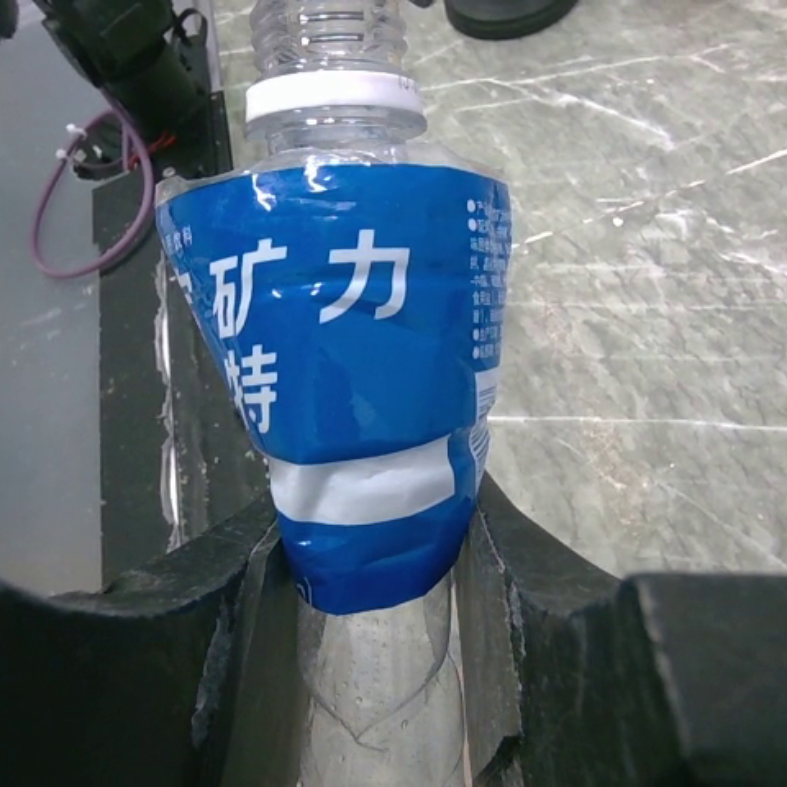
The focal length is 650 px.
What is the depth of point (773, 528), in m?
0.318
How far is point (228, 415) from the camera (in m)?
0.423
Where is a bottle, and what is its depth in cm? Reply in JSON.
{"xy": [341, 263], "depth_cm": 8.8}
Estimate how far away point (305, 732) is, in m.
0.112
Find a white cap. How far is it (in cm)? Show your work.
Location: (309, 89)
Edges: (247, 98), (417, 91)
Apparent size = √((417 - 247)² + (98 - 91)²) = 170 px
Physical size ≈ 2.8 cm
Depth = focal length × physical size / apparent size = 650 × 2.8 / 170 = 10.7 cm
